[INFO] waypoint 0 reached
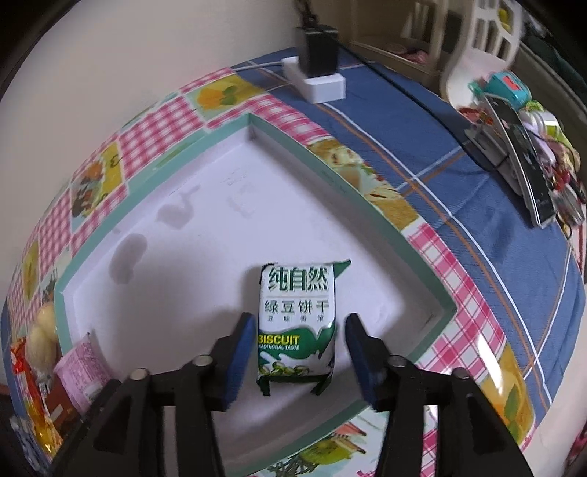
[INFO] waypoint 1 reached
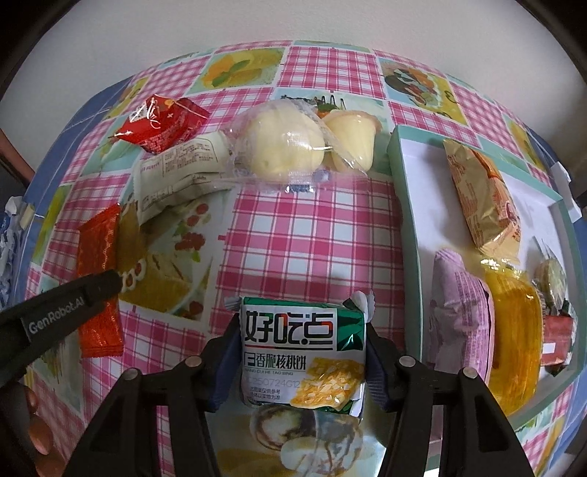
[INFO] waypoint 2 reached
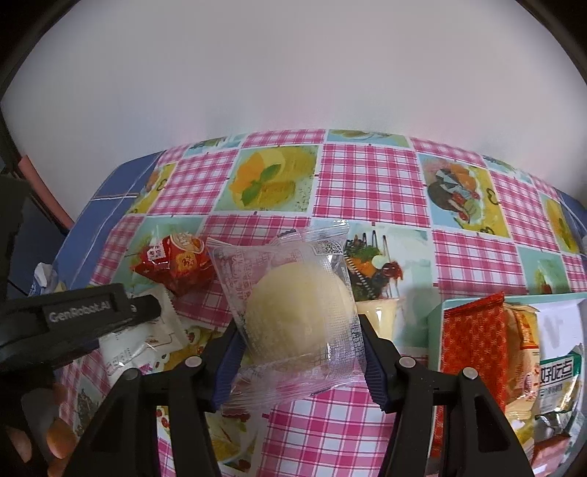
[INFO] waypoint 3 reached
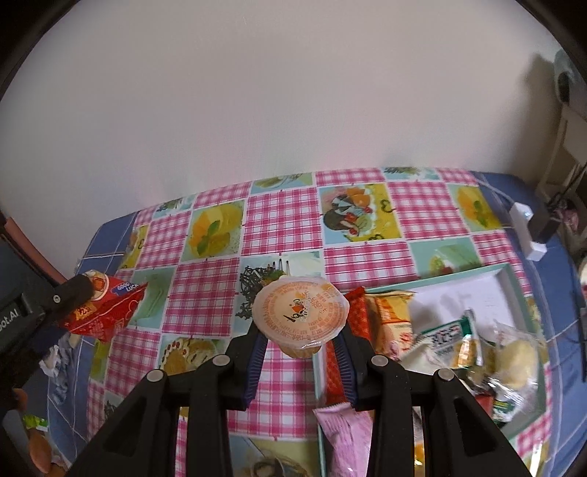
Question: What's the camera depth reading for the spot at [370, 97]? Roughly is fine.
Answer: 29 cm

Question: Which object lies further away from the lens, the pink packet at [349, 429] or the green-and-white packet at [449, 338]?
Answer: the green-and-white packet

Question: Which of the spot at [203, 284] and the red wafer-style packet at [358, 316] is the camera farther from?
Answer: the spot at [203, 284]

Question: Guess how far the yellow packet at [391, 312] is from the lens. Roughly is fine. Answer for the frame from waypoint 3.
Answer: 21 cm

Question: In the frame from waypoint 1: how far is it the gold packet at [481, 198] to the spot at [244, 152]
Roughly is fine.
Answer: 17 cm

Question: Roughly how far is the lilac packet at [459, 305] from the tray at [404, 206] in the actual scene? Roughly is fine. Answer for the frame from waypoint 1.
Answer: 7 cm

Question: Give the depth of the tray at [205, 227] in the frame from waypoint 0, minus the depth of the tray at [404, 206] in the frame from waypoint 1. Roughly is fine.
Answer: 5 cm

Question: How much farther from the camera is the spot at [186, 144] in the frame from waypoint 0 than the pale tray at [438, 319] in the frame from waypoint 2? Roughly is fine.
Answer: 9 cm

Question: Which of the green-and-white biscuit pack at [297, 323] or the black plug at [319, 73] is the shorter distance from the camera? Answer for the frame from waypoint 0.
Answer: the green-and-white biscuit pack

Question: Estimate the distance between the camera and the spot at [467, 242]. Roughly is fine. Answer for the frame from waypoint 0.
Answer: 15 cm

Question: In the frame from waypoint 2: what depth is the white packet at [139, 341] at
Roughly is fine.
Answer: 12 cm

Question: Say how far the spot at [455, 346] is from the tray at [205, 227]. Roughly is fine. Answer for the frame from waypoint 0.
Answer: 21 cm

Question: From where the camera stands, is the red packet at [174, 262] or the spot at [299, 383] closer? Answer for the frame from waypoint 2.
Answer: the spot at [299, 383]

